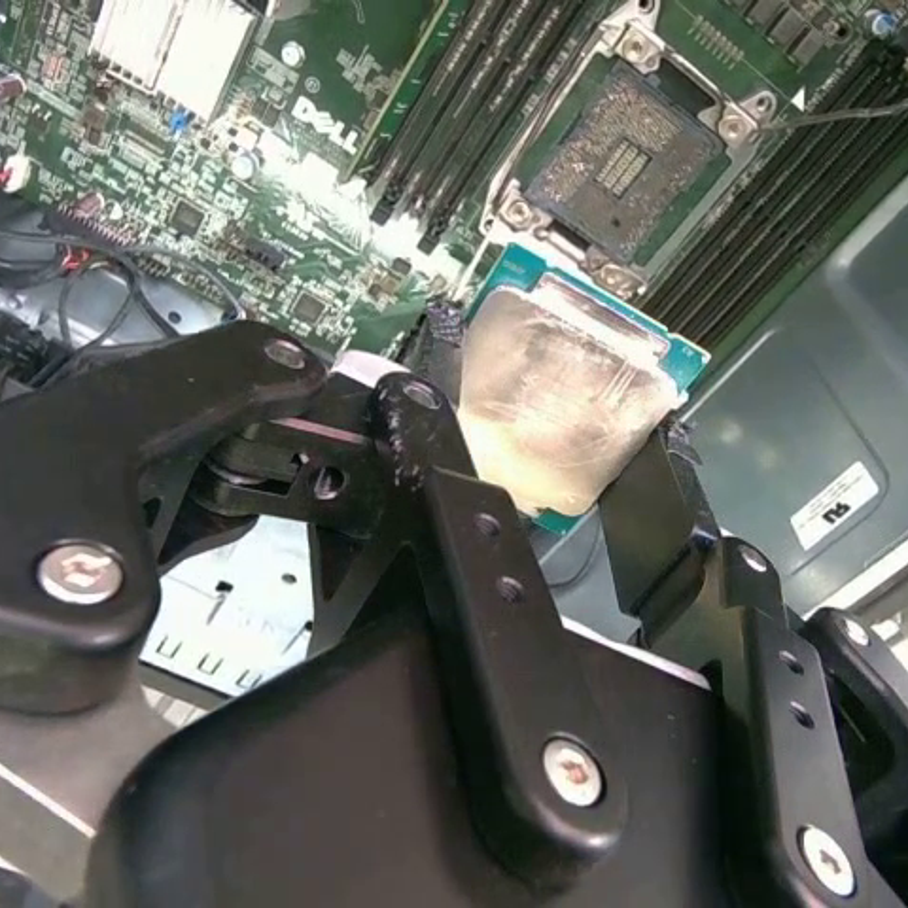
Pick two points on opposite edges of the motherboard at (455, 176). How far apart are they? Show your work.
True size ≈ 33.7 cm
Edge pixels: (29, 176), (899, 176)
Size in the image = 899 - 29 = 870 px
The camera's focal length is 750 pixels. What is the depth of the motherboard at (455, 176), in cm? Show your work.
Depth = focal length × true size / size in the image = 750 × 33.7 / 870 = 29.1 cm
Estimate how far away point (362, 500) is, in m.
0.109
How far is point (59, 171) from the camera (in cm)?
28.9
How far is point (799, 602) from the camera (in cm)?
22.6
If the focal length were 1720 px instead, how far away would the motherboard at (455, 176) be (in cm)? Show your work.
Depth = focal length × true size / size in the image = 1720 × 33.7 / 870 = 66.6 cm
